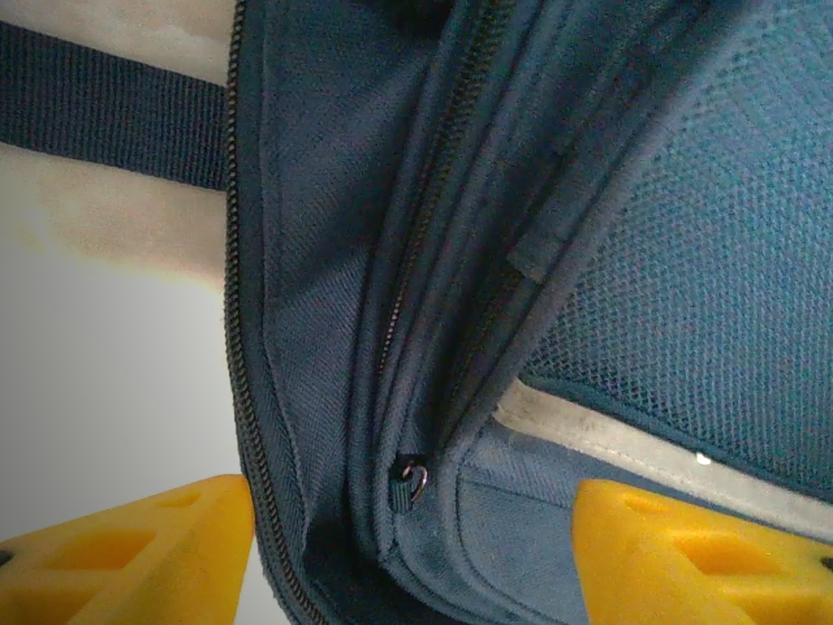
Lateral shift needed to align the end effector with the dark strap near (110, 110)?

left: 7.0 cm

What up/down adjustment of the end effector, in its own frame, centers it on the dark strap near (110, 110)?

up: 6.3 cm

